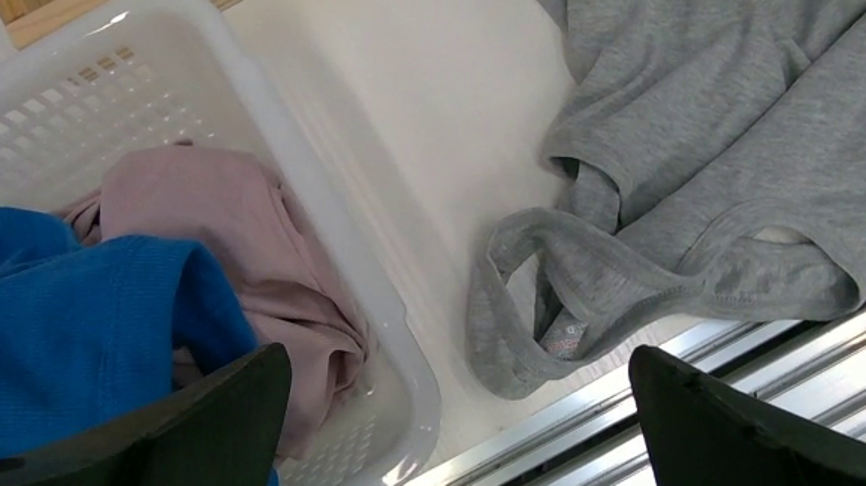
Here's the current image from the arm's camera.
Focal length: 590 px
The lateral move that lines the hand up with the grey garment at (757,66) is 16.7 cm right.
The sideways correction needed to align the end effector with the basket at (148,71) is 16.9 cm left.
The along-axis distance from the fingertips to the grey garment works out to 23.6 cm.
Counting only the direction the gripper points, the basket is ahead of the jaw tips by 20.0 cm.
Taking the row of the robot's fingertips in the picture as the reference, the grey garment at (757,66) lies above it.
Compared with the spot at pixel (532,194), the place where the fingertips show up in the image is lower.
